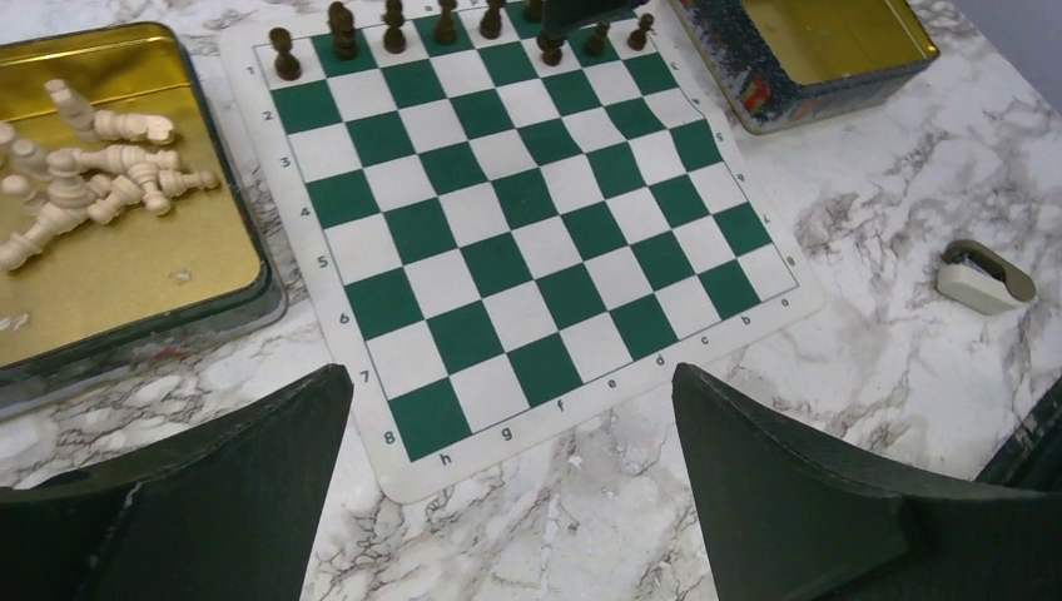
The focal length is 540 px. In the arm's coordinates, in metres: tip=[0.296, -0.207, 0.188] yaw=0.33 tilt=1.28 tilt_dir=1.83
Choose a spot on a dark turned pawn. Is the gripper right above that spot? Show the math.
Dark turned pawn: at (289, 69)
Where the gripper would land: (456, 456)
Offset right in the image ≈ -0.123 m
Offset up in the image ≈ 0.245 m
Image right, in the arm's axes = (cos(yaw), sin(yaw)) = (cos(0.33), sin(0.33)) = (0.946, 0.324)
Image up, in the arm's axes = (-sin(yaw), cos(yaw)) = (-0.324, 0.946)
Move = offset right × image right + offset up × image up = -0.123 × (0.946, 0.324) + 0.245 × (-0.324, 0.946) = (-0.196, 0.192) m
Target = tip + move = (0.296, -0.207) + (-0.196, 0.192) = (0.100, -0.015) m
Distance to move = √((-0.196)² + 0.192²) = 0.274 m
Lined up (within 0.02 m)? 0.274 ≥ 0.02, so no
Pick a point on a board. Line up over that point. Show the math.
Board: at (544, 247)
Where the gripper would land: (456, 456)
Offset right in the image ≈ 0.052 m
Offset up in the image ≈ 0.136 m
Image right, in the arm's axes = (cos(yaw), sin(yaw)) = (cos(0.33), sin(0.33)) = (0.946, 0.324)
Image up, in the arm's axes = (-sin(yaw), cos(yaw)) = (-0.324, 0.946)
Move = offset right × image right + offset up × image up = 0.052 × (0.946, 0.324) + 0.136 × (-0.324, 0.946) = (0.005, 0.146) m
Target = tip + move = (0.296, -0.207) + (0.005, 0.146) = (0.301, -0.061) m
Distance to move = √(0.005² + 0.146²) = 0.146 m
Lined up before the move (within 0.02 m)? 0.146 ≥ 0.02, so no
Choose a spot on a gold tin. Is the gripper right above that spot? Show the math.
Gold tin: at (145, 287)
Where the gripper would land: (456, 456)
Offset right in the image ≈ -0.174 m
Offset up in the image ≈ 0.086 m
Image right, in the arm's axes = (cos(yaw), sin(yaw)) = (cos(0.33), sin(0.33)) = (0.946, 0.324)
Image up, in the arm's axes = (-sin(yaw), cos(yaw)) = (-0.324, 0.946)
Move = offset right × image right + offset up × image up = -0.174 × (0.946, 0.324) + 0.086 × (-0.324, 0.946) = (-0.192, 0.025) m
Target = tip + move = (0.296, -0.207) + (-0.192, 0.025) = (0.104, -0.182) m
Distance to move = √((-0.192)² + 0.025²) = 0.194 m
Lined up (within 0.02 m)? 0.194 ≥ 0.02, so no
